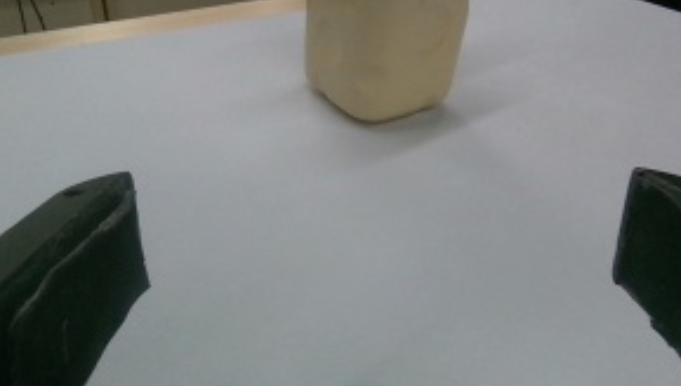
**In this picture, how far from the camera is the spot at pixel [665, 267] in inches?**
3.3 in

**In this picture, how far from the camera is the spot at pixel [276, 361] in inches?**
7.4 in

**In this picture, how far from the camera is the spot at pixel [126, 62] in inches?**
14.3 in

**In this picture, how far from the camera is the spot at pixel [248, 349] in inches?**
7.5 in

**In this picture, how far from the camera is the spot at pixel [156, 78] in inches?**
13.7 in

**In this picture, how far from the camera is the spot at pixel [562, 27] in inches?**
19.8 in

**How far from the camera would you say the spot at pixel [500, 132] is in inches?**
13.0 in

**Estimate the distance that separates the spot at pixel [248, 349] and the spot at pixel [156, 78]. Use inches.**
9.0 in

